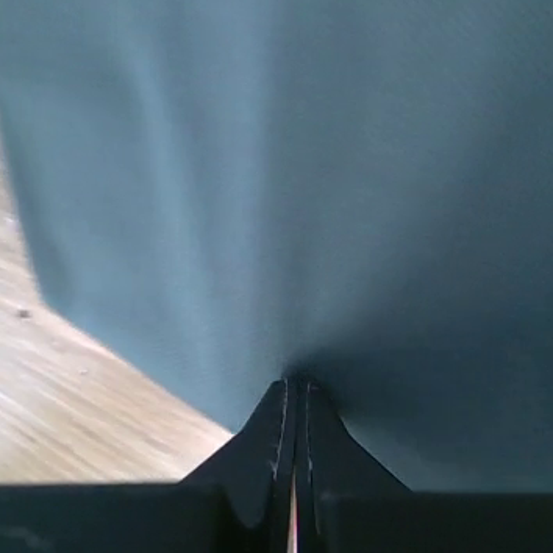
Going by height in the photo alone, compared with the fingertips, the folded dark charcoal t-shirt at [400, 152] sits higher.
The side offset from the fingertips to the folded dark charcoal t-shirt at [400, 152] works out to 0.8 in to the right.
